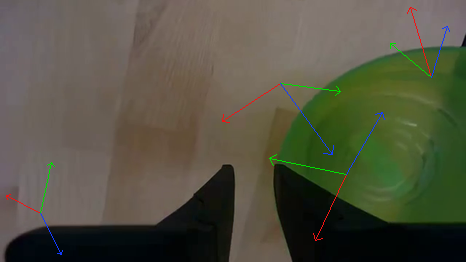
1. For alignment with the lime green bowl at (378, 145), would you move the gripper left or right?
Right
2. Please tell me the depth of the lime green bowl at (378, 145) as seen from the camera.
Roughly 14.7 cm
